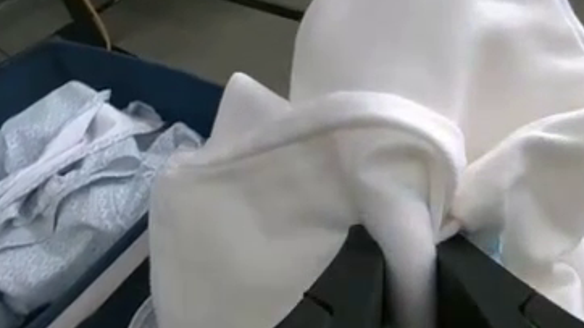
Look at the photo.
The actual distance between the point at (417, 165) and the point at (257, 20) is close to two hundred fifty-one centimetres.
The actual distance between the point at (268, 55) and the point at (154, 128) is close to one hundred eighty-six centimetres.
The actual distance between the point at (455, 65) and the point at (86, 243) is close to thirty-three centimetres.
